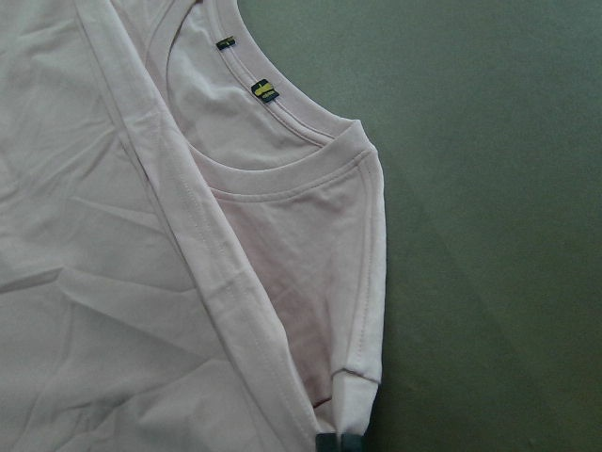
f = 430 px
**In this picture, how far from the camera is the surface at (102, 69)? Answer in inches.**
11.5 in.

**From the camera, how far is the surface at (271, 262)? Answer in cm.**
23.8 cm.

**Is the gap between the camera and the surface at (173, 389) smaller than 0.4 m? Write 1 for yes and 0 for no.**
1

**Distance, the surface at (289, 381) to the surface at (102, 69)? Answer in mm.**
239 mm.

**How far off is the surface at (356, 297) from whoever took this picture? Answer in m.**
0.209 m.

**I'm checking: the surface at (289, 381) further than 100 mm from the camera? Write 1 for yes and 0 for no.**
1

